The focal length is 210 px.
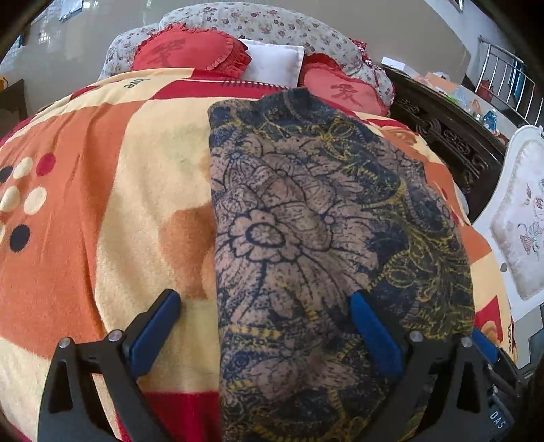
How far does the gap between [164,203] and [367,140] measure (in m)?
0.170

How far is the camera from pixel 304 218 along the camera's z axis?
0.113m

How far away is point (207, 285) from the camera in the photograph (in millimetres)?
110

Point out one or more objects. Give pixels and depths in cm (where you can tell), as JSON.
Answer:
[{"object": "dark carved cabinet", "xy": [452, 133]}, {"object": "white pillow", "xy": [275, 64], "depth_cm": 52.4}, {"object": "dark floral garment", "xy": [323, 221], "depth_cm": 12.3}, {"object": "white chair", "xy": [520, 217]}]

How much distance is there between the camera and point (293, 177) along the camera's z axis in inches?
5.02

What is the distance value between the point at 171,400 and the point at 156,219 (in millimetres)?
108

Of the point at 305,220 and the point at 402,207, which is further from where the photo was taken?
the point at 402,207

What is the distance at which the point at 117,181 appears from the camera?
0.418ft

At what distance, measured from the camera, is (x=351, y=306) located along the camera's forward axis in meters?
0.097

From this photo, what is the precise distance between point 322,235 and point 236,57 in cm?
60.5

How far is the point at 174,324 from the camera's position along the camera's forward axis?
93 millimetres

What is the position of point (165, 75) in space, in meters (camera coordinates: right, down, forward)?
(-0.174, -0.281, 0.264)

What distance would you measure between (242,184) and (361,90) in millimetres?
834

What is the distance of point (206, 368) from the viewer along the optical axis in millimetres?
81

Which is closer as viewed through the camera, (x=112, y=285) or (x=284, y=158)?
(x=112, y=285)

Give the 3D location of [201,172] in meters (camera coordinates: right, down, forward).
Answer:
(-0.045, -0.044, 0.143)

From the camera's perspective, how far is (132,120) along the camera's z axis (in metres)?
0.151

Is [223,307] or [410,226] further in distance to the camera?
[410,226]
